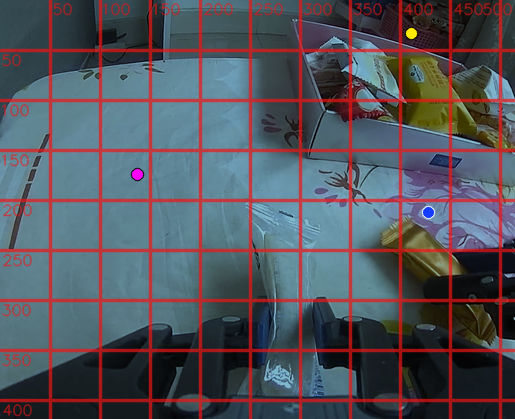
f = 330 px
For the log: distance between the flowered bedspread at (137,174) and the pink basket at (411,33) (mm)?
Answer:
953 mm
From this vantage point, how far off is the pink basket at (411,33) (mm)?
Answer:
827 mm
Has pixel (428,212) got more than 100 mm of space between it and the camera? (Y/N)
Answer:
Y
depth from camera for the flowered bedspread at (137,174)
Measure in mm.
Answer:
227 mm
